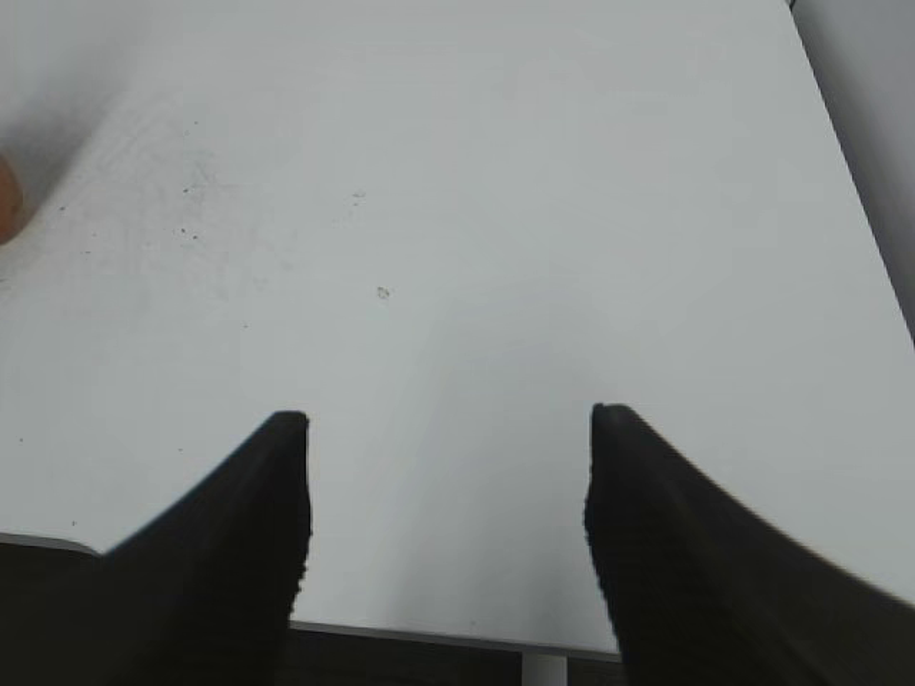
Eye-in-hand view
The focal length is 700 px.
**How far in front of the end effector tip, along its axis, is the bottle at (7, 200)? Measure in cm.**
31.5

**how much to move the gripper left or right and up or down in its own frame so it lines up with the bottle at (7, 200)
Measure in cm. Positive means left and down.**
[25.7, 3.7]

